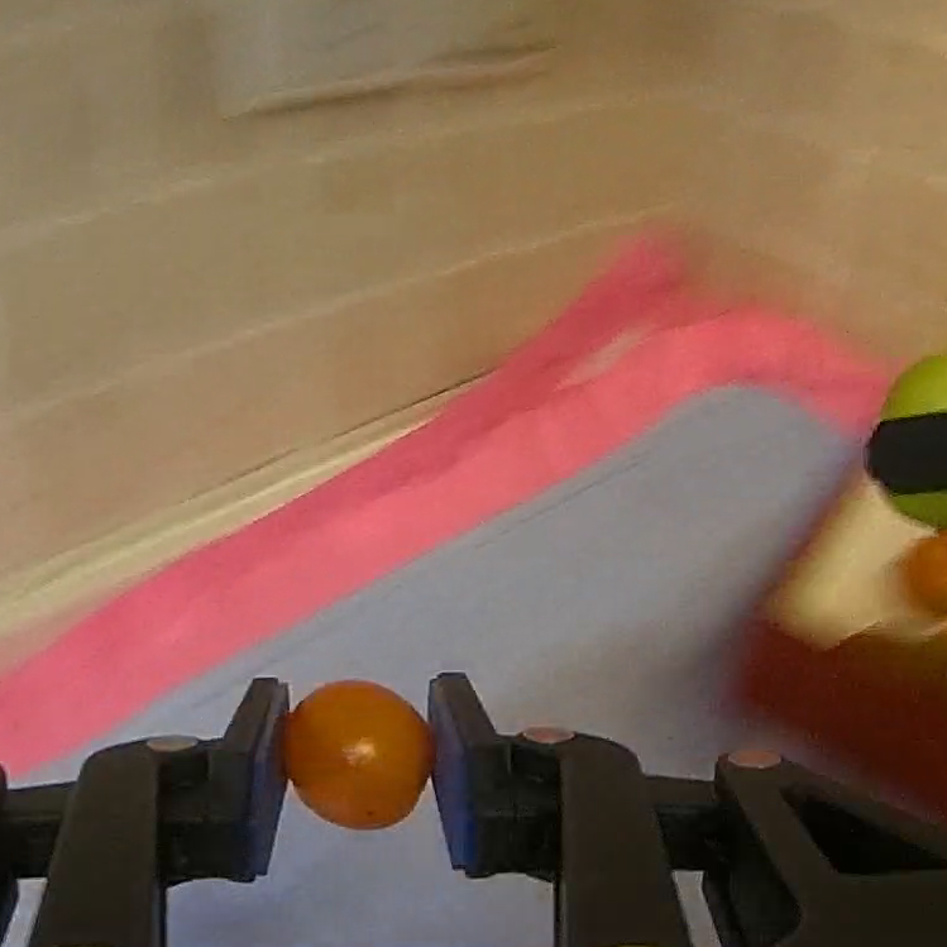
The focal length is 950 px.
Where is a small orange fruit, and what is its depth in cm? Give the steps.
Pixel: (357, 744)
Opposite edges: (358, 680), (358, 828)
Size in pixels = 828 - 680 = 148 px
Real size ≈ 2.1 cm
Distance = focal length × real size / size in pixels = 950 × 2.1 / 148 = 13.5 cm
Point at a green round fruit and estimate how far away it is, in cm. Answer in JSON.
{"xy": [933, 383], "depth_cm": 20.3}
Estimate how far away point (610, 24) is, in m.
0.463
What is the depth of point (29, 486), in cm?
38.4
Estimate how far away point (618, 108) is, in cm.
49.8
